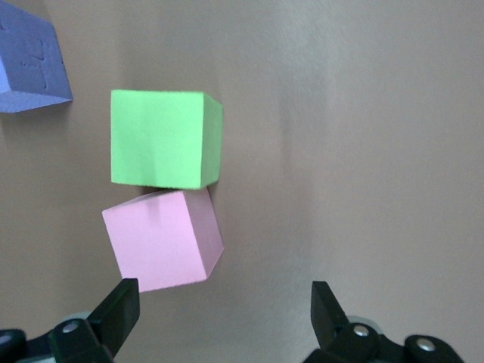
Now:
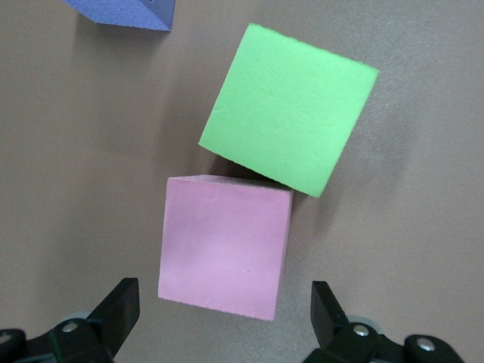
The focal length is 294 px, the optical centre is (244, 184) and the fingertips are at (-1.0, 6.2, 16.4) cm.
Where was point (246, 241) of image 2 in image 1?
[168, 234]
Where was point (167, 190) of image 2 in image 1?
[104, 219]
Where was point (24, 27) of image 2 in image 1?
out of view
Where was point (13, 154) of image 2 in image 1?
out of view
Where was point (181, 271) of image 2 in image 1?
[136, 270]
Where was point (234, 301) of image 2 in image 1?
[177, 277]
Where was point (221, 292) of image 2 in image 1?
[166, 274]
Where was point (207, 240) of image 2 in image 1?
[143, 243]
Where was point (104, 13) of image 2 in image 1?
[16, 106]
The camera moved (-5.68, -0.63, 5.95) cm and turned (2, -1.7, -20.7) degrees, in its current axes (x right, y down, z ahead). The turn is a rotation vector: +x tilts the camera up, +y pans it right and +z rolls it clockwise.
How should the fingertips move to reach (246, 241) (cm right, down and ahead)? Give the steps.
In image 1: (168, 234)
Lens distortion: small
With the camera's turn undone = (168, 234) rotated by (-2, 1.7, 20.7) degrees = (162, 215)
Parallax in x = 162 - 246 = -84 px
Pixels from centre = 162 - 244 = -82 px
Depth = (focal length * move right - pixels from centre * move ahead) / parallax = (294 * (-5.68) - (-82) * 5.95) / (-84) = (-1669.92 - (-487.9)) / (-84) = -1182.02 / (-84) = 14.1 cm
Right of the camera = (x - centre x) * depth / focal length = (246 - 244) * 14.1 / 294 = 0.1 cm
Down from the camera = (y - centre y) * depth / focal length = (241 - 184) * 14.1 / 294 = 2.7 cm
From the fingertips = (right, down, depth) - fingertips = (0.1, 2.7, 14.1) - (-1.0, 6.2, 16.4) = (1.1, -3.5, -2.3) cm
Would closing now pinch that exact spot? no
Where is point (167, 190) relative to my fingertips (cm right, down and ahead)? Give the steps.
In image 1: (104, 219)
Lens distortion: small
With the camera's turn undone = (104, 219) rotated by (-2, 1.7, 20.7) degrees = (109, 179)
Parallax in x = 109 - 167 = -58 px
Pixels from centre = 109 - 244 = -135 px
Depth = (focal length * move right - pixels from centre * move ahead) / parallax = (294 * (-5.68) - (-135) * 5.95) / (-58) = (-1669.92 - (-803.25)) / (-58) = -866.67 / (-58) = 14.9 cm
Right of the camera = (x - centre x) * depth / focal length = (167 - 244) * 14.9 / 294 = -3.9 cm
Down from the camera = (y - centre y) * depth / focal length = (190 - 184) * 14.9 / 294 = 0.3 cm
From the fingertips = (right, down, depth) - fingertips = (-3.9, 0.3, 14.9) - (-1.0, 6.2, 16.4) = (-2.9, -5.9, -1.5) cm
Would closing now pinch that exact spot? no
